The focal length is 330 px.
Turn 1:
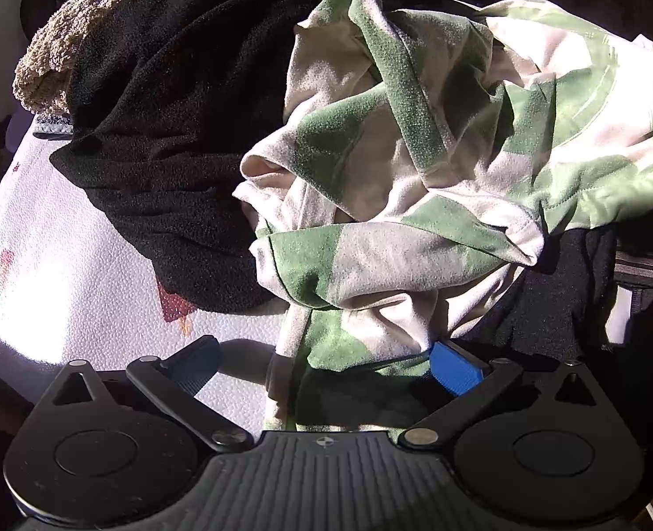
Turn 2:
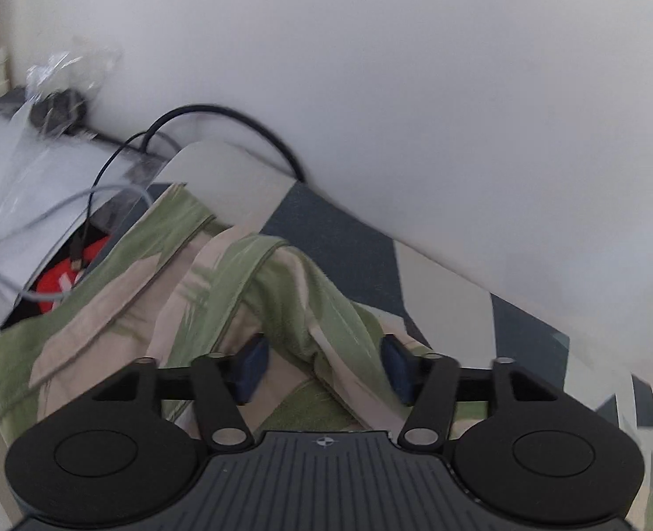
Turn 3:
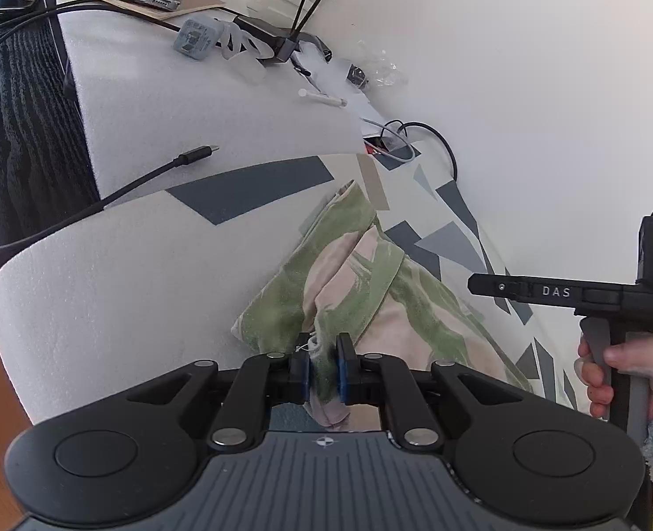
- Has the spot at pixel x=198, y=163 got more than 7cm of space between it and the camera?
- Yes
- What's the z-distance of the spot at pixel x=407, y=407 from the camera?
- 7.1cm
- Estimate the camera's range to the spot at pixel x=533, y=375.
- 36.7cm
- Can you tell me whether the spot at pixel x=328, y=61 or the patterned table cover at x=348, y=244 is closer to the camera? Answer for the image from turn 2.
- The spot at pixel x=328, y=61
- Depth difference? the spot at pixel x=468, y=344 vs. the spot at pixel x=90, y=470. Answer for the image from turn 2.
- 16.8cm
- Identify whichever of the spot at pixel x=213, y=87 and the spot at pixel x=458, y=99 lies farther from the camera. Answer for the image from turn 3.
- The spot at pixel x=458, y=99
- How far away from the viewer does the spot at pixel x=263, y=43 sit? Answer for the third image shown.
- 24.5cm
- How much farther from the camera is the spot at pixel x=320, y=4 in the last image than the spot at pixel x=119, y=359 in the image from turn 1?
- 33.7cm
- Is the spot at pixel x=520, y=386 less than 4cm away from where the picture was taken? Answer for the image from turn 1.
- No
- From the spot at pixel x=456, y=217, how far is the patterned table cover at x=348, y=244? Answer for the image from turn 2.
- 8.8cm
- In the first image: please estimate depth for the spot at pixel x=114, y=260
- 17.1cm
